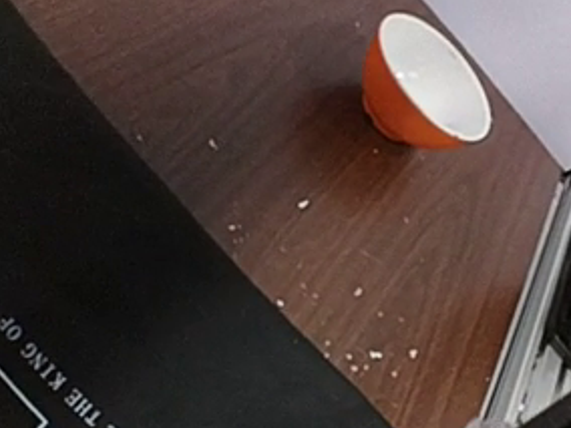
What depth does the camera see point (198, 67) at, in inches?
About 16.8 in.
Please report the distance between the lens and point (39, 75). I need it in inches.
About 13.5 in.
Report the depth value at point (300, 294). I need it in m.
About 0.384 m.
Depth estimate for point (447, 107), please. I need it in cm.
About 53.0 cm.
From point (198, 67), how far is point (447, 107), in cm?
About 21.2 cm.
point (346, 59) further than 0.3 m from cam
Yes.
